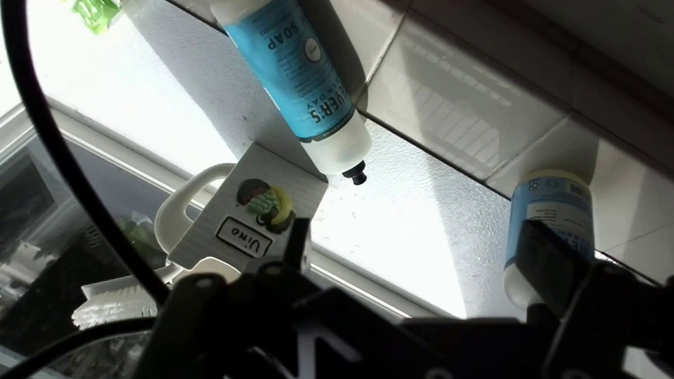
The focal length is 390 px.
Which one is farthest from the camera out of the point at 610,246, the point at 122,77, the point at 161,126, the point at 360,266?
the point at 360,266

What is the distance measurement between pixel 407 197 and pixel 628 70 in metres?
0.240

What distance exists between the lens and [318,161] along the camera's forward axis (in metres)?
0.365

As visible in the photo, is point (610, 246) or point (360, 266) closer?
point (610, 246)

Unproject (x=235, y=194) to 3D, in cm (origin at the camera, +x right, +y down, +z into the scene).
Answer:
(-11.9, 0.4, 44.0)

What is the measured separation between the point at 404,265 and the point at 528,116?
310mm

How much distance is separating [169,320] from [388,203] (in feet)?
1.297

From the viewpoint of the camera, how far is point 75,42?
0.471 metres

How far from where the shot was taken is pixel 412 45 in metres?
0.315

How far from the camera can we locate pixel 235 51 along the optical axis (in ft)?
1.261

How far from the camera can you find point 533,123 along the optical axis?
32.7 centimetres

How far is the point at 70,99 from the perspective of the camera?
580mm

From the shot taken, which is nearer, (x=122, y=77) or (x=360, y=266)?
(x=122, y=77)

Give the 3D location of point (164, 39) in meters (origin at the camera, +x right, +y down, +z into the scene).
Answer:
(-0.185, -0.160, 0.408)

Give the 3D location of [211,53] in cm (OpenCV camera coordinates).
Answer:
(-13.3, -14.1, 39.9)

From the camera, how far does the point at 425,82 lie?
33.6cm

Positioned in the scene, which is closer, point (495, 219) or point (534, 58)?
point (534, 58)

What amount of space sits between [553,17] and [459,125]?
0.122m

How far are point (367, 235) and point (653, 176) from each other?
32.4 centimetres

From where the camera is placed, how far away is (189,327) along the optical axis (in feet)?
0.296

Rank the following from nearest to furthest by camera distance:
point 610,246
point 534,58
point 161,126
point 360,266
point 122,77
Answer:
point 534,58, point 610,246, point 122,77, point 161,126, point 360,266

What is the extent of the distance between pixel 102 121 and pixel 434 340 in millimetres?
650

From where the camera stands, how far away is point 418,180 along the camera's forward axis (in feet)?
1.396
